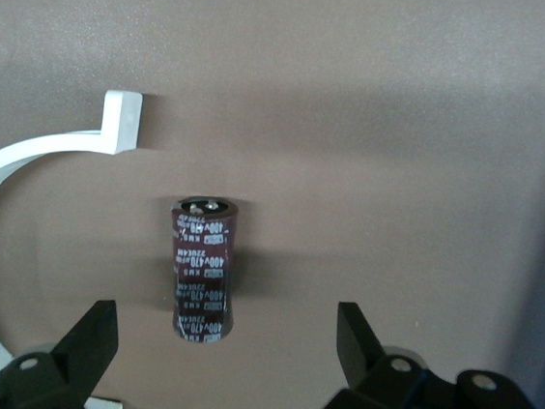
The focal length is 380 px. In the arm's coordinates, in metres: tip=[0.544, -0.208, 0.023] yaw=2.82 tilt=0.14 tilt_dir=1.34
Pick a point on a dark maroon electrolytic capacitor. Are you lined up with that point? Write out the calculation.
Dark maroon electrolytic capacitor: at (201, 269)
Where the gripper would land: (227, 316)
Error right in the image ≈ -0.010 m
Error up in the image ≈ 0.024 m
Image right, in the arm's axes = (cos(yaw), sin(yaw)) = (cos(2.82), sin(2.82)) = (-0.949, 0.316)
Image up, in the arm's axes = (-sin(yaw), cos(yaw)) = (-0.316, -0.949)
Move = error right · image right + error up · image up = -0.010 · (-0.949, 0.316) + 0.024 · (-0.316, -0.949) = (0.002, -0.026) m
Target = tip + move = (0.544, -0.208) + (0.002, -0.026) = (0.546, -0.234) m
Distance to move = √(0.002² + (-0.026)²) = 0.026 m
Lined up (within 0.02 m)? 0.026 ≥ 0.02, so no
